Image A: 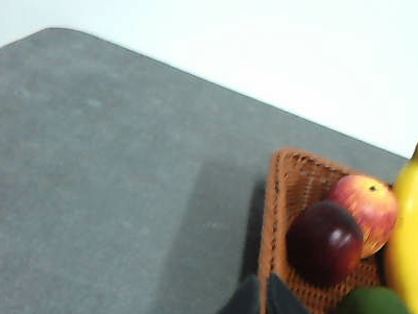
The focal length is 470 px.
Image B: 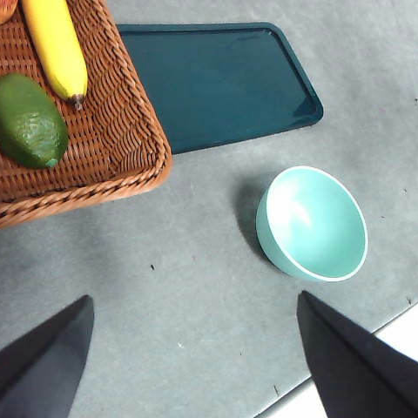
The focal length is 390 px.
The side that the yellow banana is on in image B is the left.
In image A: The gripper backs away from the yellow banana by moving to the left.
